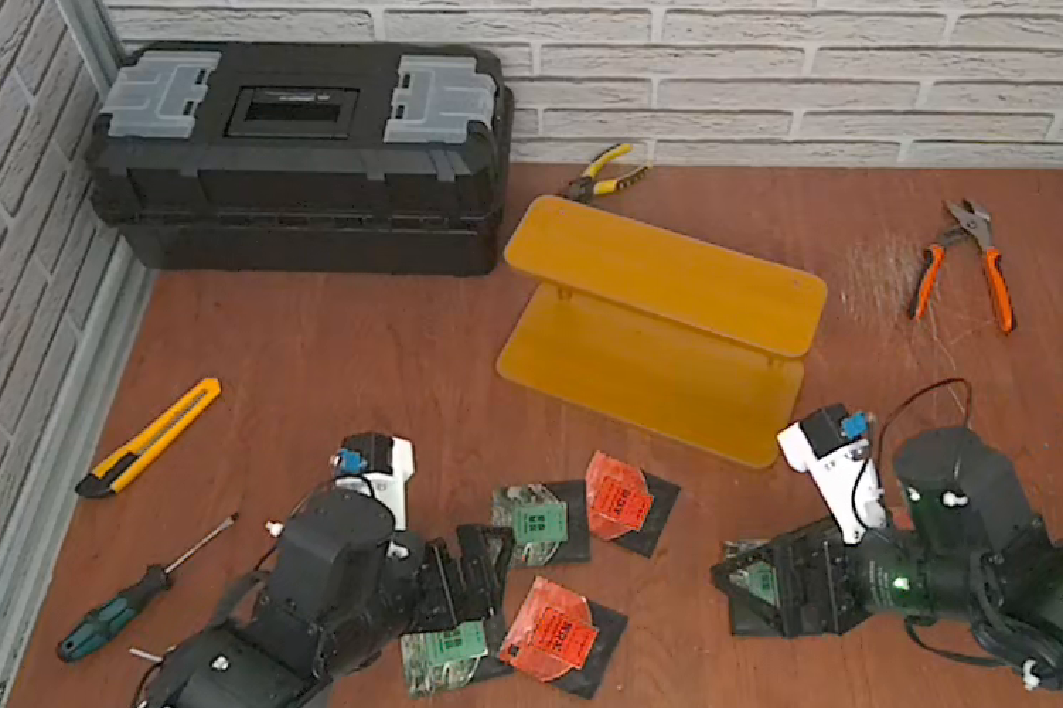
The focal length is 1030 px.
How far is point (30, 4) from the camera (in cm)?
100.3
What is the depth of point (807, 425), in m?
0.730
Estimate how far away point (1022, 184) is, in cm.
123.2
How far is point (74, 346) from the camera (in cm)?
109.8
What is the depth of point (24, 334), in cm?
99.7
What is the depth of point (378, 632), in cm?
68.3
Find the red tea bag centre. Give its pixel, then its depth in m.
(619, 492), 0.963 m
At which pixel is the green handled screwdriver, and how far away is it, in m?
(98, 626), 0.859 m
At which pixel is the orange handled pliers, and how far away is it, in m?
(968, 223), 1.167 m
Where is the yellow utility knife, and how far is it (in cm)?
(112, 473), 95.5 cm
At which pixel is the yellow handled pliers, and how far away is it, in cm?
(588, 184), 121.2 cm
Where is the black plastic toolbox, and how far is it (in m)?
(245, 153), 1.007 m
